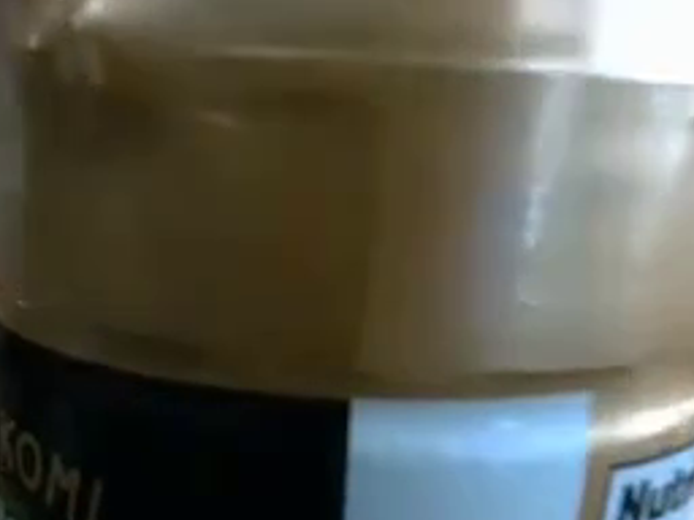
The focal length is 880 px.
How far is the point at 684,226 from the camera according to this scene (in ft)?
0.20

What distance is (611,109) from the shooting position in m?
0.06

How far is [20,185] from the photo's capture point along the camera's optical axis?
60mm

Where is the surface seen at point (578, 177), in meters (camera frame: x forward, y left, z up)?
(0.057, -0.014, 0.005)

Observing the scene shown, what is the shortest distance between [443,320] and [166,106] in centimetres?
2.1

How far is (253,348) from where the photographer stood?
55 millimetres

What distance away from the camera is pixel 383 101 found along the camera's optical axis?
2.09 inches

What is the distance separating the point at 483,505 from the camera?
5.6 cm

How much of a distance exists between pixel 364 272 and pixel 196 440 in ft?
0.05

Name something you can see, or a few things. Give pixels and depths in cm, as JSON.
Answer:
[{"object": "tan-topped jar", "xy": [372, 310], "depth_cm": 5.5}]

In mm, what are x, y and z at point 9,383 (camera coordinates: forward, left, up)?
(62, 25, -9)

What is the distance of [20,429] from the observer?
6.1cm

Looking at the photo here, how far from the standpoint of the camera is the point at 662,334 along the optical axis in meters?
0.06

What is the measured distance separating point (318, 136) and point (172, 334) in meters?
0.01
